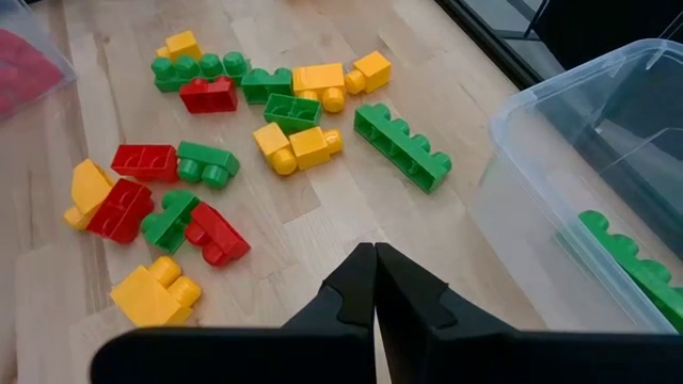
1. Is the yellow block at 155,297 too wide for gripper fingers that max out at 0.12 meters?
Nope.
2. How should the red block at 211,234 be displaced, using the camera's left/right, up/down and forward/back directions, so that it sits where the yellow block at 155,297 is? Measure in m. Count left and down and forward as positive.
[0.044, 0.056, -0.025]
3. To get to the yellow block at 155,297, what vertical direction in the photo does the small green block at 162,228 need to move in?
down
4. In this wrist photo, which way must the small green block at 162,228 be shifted sideways to sit at the horizontal centre?
right
